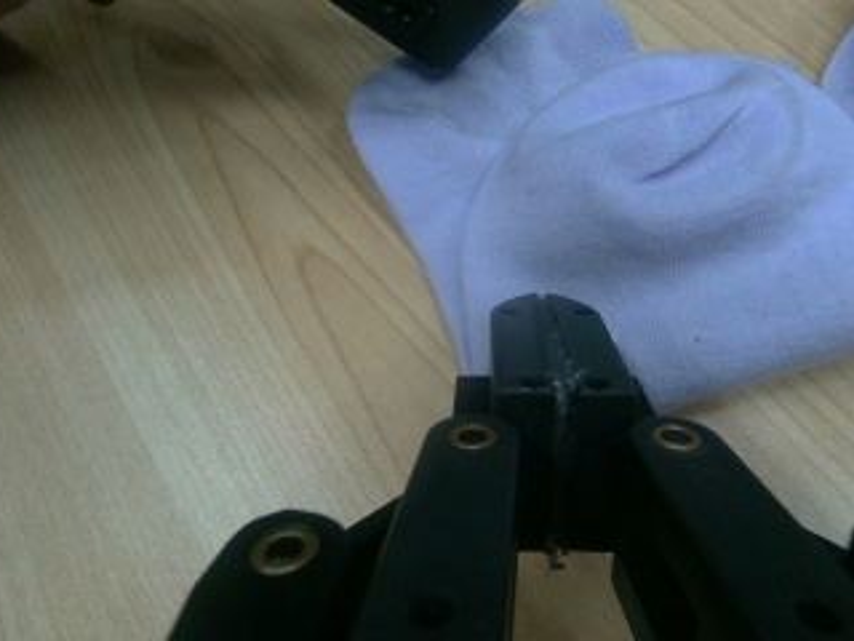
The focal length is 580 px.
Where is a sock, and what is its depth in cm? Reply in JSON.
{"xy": [657, 185], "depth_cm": 10.6}
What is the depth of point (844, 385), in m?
0.111
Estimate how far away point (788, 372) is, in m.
0.109
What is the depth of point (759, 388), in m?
0.112
